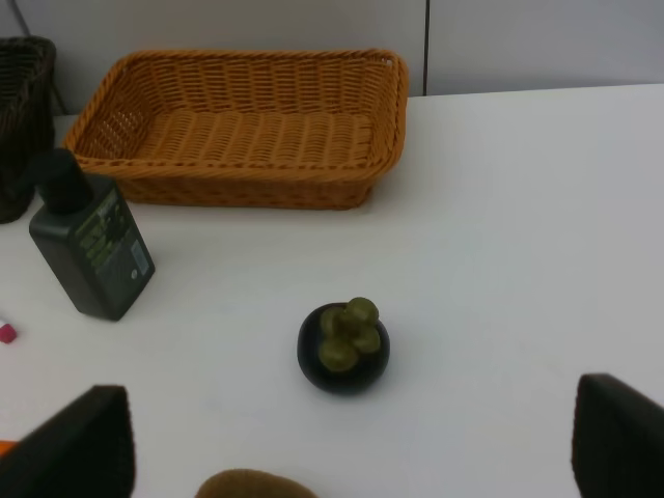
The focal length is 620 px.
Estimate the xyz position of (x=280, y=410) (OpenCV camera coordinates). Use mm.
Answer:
(-34, 108, 431)

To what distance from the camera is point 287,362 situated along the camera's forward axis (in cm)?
45.8

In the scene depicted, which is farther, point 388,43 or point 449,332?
point 388,43

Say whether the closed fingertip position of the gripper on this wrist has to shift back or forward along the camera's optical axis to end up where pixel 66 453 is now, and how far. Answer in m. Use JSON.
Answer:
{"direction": "back", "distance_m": 0.025}

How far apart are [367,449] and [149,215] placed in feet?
1.02

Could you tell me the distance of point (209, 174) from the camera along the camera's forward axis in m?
0.52

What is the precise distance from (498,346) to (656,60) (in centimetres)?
42.6

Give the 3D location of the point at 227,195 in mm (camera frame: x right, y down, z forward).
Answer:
(-92, -52, 564)

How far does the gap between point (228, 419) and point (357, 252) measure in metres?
0.18

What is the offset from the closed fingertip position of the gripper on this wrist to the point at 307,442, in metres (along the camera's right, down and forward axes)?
(-0.019, 0.094, 0.293)

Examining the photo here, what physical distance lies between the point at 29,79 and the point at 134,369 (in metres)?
0.33

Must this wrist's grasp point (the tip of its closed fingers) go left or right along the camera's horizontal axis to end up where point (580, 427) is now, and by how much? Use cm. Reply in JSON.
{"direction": "right", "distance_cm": 4.1}

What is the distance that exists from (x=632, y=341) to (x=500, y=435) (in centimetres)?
12.4

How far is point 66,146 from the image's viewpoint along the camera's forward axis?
23.05 inches

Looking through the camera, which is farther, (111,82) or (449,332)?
(111,82)

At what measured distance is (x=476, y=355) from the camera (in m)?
0.45

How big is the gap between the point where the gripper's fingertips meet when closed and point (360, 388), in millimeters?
303

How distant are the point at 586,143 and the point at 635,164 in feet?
0.16

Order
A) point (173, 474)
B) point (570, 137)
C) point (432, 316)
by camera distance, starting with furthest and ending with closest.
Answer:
point (570, 137)
point (432, 316)
point (173, 474)

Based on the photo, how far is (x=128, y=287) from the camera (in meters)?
0.50

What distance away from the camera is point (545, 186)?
56.7 cm

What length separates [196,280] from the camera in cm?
52.2

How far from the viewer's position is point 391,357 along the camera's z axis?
453mm

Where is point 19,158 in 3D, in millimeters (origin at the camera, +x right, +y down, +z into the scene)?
(-299, -92, 609)

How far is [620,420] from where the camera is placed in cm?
10.0

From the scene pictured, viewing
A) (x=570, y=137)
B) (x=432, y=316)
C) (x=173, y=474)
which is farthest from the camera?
(x=570, y=137)

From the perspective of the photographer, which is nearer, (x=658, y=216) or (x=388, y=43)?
(x=658, y=216)
